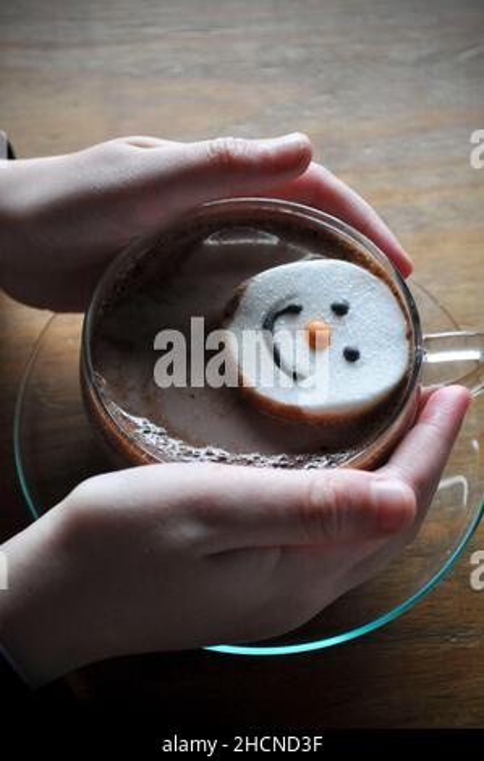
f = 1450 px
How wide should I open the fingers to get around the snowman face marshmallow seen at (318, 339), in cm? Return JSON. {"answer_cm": 5.0}
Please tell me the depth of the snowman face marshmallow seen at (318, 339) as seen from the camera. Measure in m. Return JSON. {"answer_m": 0.400}
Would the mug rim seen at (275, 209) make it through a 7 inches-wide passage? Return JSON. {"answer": true}
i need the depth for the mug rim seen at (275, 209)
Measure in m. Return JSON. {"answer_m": 0.426}
